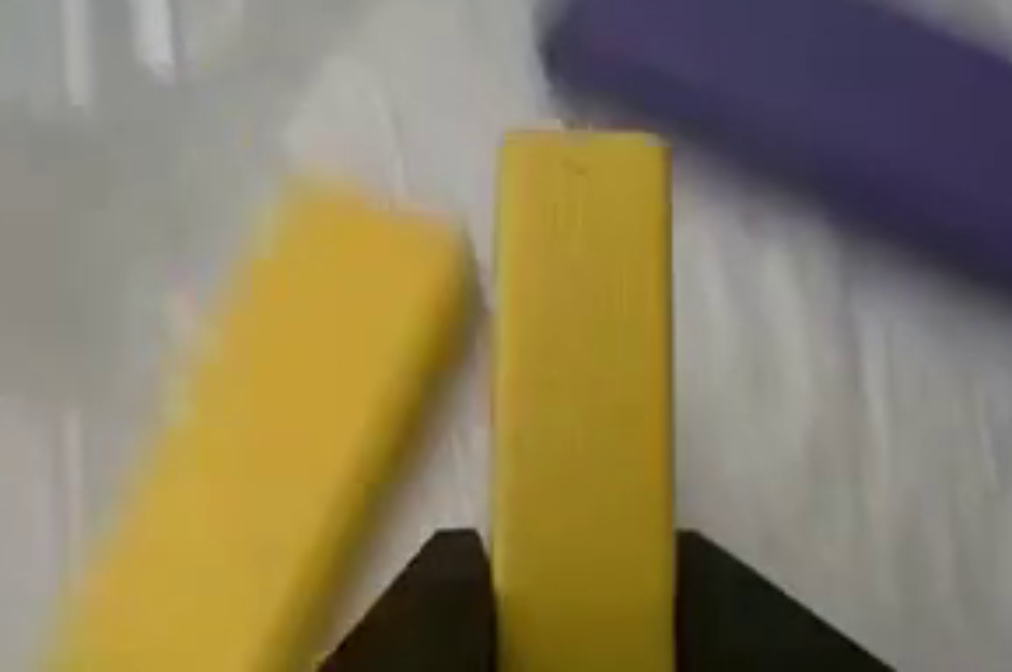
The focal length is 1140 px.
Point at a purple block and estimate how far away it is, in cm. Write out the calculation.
Position in the image: (985, 159)
Opposite edges: (821, 201), (906, 8)
Size in the image = sqrt((906 - 821)^2 + (201 - 8)^2) = 211 px
True size ≈ 2.5 cm
Depth = focal length * true size / size in the image = 1140 * 2.5 / 211 = 13.5 cm
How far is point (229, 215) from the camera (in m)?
0.146
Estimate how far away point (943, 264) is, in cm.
13.6
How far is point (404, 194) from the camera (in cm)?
14.5
